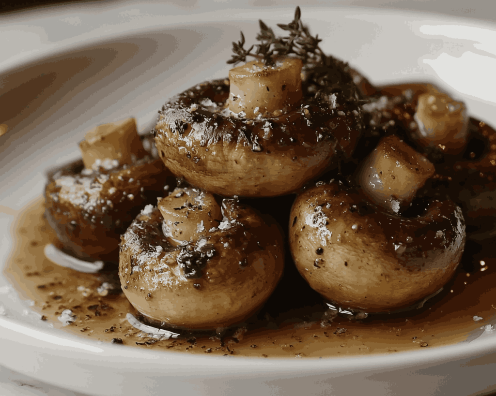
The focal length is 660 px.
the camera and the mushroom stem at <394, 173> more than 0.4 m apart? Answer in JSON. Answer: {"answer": false}
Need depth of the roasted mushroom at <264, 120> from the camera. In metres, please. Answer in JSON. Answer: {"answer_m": 0.148}
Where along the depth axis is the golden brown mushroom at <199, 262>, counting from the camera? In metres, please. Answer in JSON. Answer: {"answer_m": 0.140}
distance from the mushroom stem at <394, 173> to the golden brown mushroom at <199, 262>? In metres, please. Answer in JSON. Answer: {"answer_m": 0.049}
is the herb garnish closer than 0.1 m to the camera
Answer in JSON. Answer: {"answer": false}
